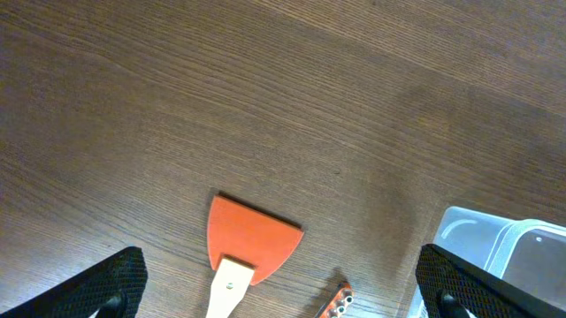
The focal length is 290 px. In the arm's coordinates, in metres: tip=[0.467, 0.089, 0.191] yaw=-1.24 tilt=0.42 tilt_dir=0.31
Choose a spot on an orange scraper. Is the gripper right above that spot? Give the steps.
Orange scraper: at (254, 241)
Where the gripper would land: (281, 185)
Error right in the image ≈ -0.027 m
Error up in the image ≈ -0.057 m
Image right, in the arm's axes = (cos(yaw), sin(yaw)) = (cos(-1.24), sin(-1.24)) = (0.325, -0.946)
Image up, in the arm's axes = (-sin(yaw), cos(yaw)) = (0.946, 0.325)
Move = error right * image right + error up * image up = -0.027 * (0.325, -0.946) + (-0.057) * (0.946, 0.325) = (-0.063, 0.007) m
Target = tip + move = (0.467, 0.089) + (-0.063, 0.007) = (0.404, 0.096) m
Length of the move = sqrt((-0.063)^2 + 0.007^2) = 0.063 m
Lined up (within 0.02 m)? 0.063 >= 0.02, so no
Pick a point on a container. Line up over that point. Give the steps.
Container: at (535, 257)
Where the gripper would land: (281, 185)
Error right in the image ≈ 0.271 m
Error up in the image ≈ -0.075 m
Image right, in the arm's axes = (cos(yaw), sin(yaw)) = (cos(-1.24), sin(-1.24)) = (0.325, -0.946)
Image up, in the arm's axes = (-sin(yaw), cos(yaw)) = (0.946, 0.325)
Move = error right * image right + error up * image up = 0.271 * (0.325, -0.946) + (-0.075) * (0.946, 0.325) = (0.017, -0.281) m
Target = tip + move = (0.467, 0.089) + (0.017, -0.281) = (0.484, -0.192) m
Length of the move = sqrt(0.017^2 + (-0.281)^2) = 0.282 m
Lined up to begin with (within 0.02 m)? 0.282 >= 0.02, so no
